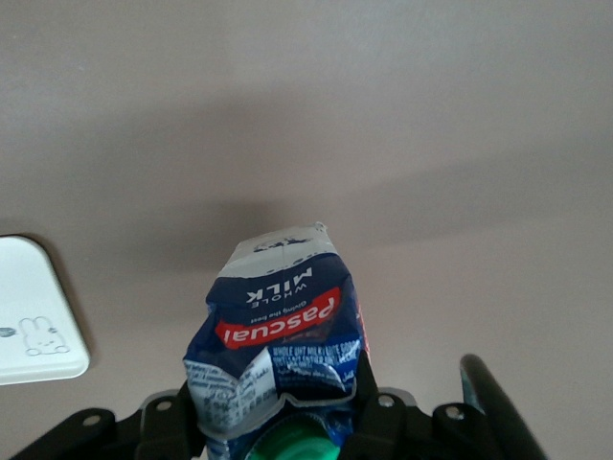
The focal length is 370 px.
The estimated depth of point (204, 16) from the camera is 0.359 meters.
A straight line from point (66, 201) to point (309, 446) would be 0.431 meters long.
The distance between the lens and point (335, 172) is 0.422 meters.
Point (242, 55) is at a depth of 0.373 meters.
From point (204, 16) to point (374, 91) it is 0.184 meters.
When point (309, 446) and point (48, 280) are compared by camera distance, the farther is point (48, 280).
